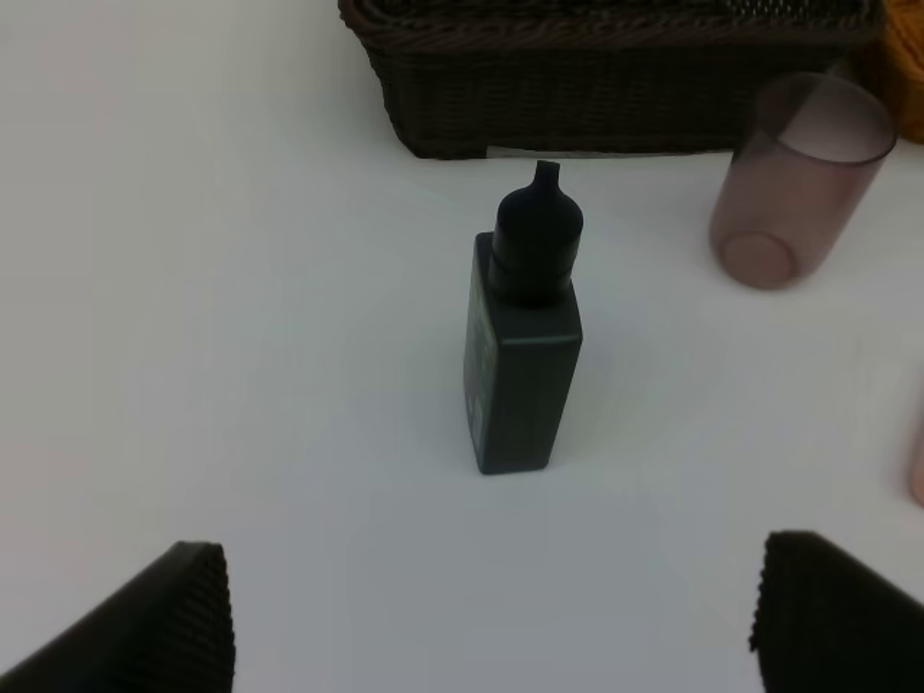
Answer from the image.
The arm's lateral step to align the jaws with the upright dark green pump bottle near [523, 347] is 2 centimetres right.
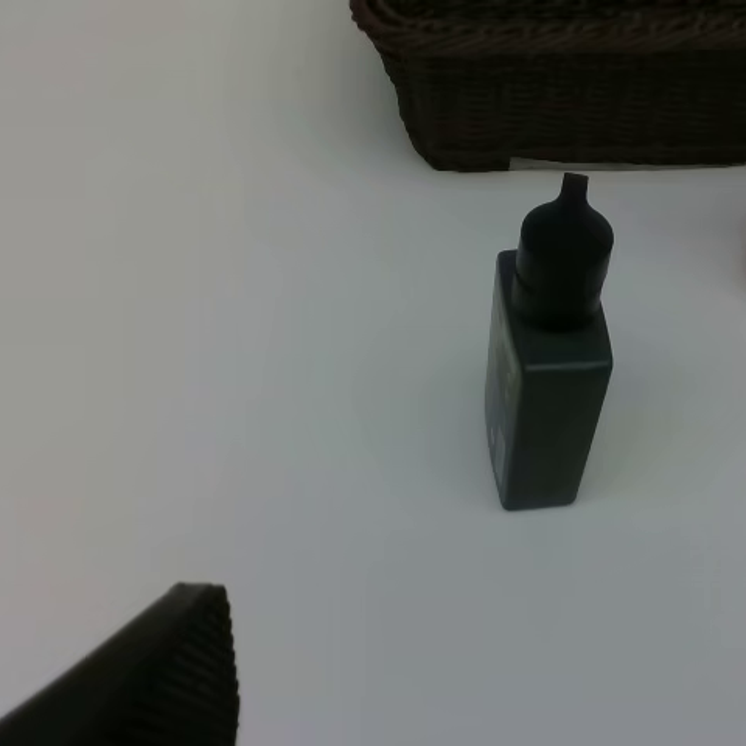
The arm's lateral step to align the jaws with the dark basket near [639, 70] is 7 centimetres right.
